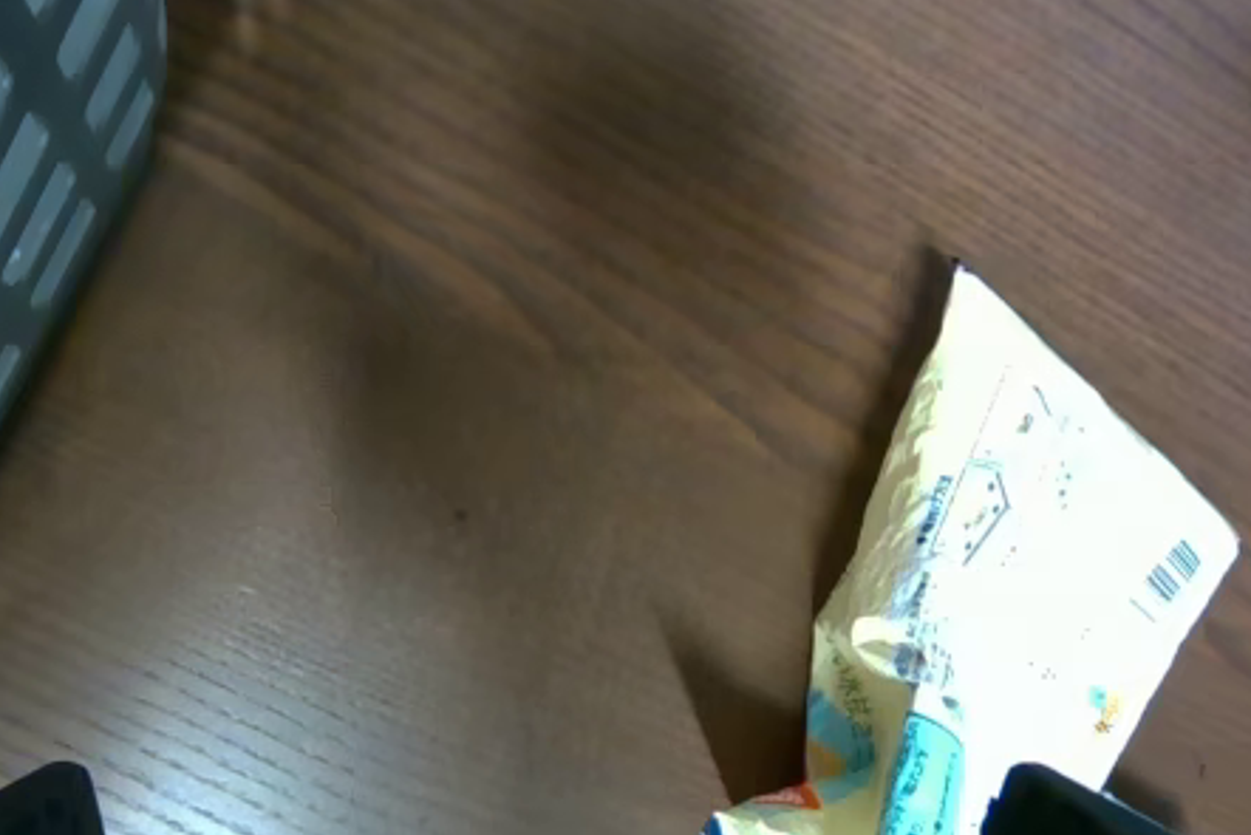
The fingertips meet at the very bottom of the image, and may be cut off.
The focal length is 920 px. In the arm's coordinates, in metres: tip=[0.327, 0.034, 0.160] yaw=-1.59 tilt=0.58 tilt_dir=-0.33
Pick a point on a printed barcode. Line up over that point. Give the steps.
Printed barcode: pixel (1173, 576)
Where the gripper would land: (414, 664)
Error right in the picture ≈ 0.215 m
Error up in the picture ≈ 0.026 m
Picture right, in the arm's axes = (cos(yaw), sin(yaw)) = (cos(-1.59), sin(-1.59)) = (-0.019, -1.000)
Picture up, in the arm's axes = (-sin(yaw), cos(yaw)) = (1.000, -0.019)
Move = error right × picture right + error up × picture up = 0.215 × (-0.019, -1.000) + 0.026 × (1.000, -0.019) = (0.022, -0.215) m
Target = tip + move = (0.327, 0.034) + (0.022, -0.215) = (0.349, -0.181) m
Length of the move = √(0.022² + (-0.215)²) = 0.216 m
Lined up already (within 0.02 m)? 0.216 ≥ 0.02, so no
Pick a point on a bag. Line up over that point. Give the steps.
Bag: pixel (1011, 581)
Where the gripper would land: (414, 664)
Error right in the picture ≈ 0.153 m
Error up in the picture ≈ 0.025 m
Picture right, in the arm's axes = (cos(yaw), sin(yaw)) = (cos(-1.59), sin(-1.59)) = (-0.019, -1.000)
Picture up, in the arm's axes = (-sin(yaw), cos(yaw)) = (1.000, -0.019)
Move = error right × picture right + error up × picture up = 0.153 × (-0.019, -1.000) + 0.025 × (1.000, -0.019) = (0.022, -0.153) m
Target = tip + move = (0.327, 0.034) + (0.022, -0.153) = (0.349, -0.119) m
Length of the move = √(0.022² + (-0.153)²) = 0.155 m
Lined up already (within 0.02 m)? 0.155 ≥ 0.02, so no
